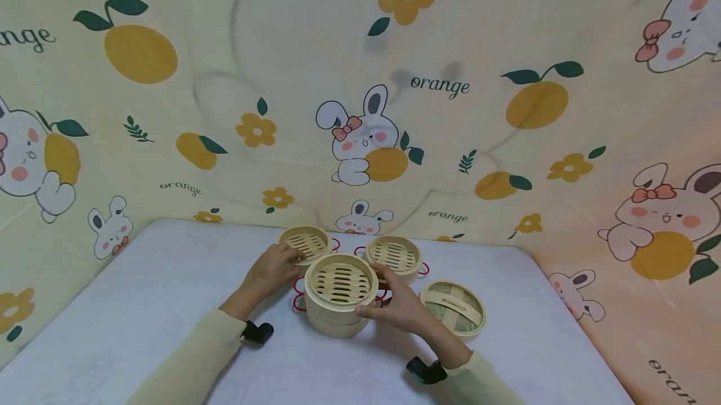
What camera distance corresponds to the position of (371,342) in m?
0.495

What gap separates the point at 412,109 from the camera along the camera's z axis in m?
0.456

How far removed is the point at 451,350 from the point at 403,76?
1.475 ft

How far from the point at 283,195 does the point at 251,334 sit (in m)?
0.309

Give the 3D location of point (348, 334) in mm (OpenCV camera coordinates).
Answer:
(-10, 262, 483)

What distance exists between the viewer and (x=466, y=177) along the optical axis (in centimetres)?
56.4

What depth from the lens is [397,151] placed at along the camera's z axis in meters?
0.516

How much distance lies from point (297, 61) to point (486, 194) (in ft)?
1.555

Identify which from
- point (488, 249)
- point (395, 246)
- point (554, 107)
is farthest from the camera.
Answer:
point (488, 249)

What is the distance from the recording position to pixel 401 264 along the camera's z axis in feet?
1.996

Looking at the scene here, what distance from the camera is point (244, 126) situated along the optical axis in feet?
1.538

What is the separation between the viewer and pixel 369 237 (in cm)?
71.2

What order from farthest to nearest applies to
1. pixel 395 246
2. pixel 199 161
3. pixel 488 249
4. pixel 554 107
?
pixel 488 249 > pixel 395 246 > pixel 199 161 > pixel 554 107

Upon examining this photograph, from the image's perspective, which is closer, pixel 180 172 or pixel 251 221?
pixel 180 172

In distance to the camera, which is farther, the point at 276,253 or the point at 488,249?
the point at 488,249

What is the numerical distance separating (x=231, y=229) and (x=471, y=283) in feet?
1.963

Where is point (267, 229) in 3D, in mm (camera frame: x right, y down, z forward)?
(-229, 79, 708)

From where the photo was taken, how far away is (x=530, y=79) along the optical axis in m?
0.416

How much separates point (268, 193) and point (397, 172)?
0.290 metres

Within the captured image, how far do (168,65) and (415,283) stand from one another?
63.6 cm

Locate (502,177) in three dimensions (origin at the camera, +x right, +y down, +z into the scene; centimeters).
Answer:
(30.8, -5.9, 56.1)

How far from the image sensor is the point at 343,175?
22.05 inches

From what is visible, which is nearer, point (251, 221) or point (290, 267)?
point (290, 267)
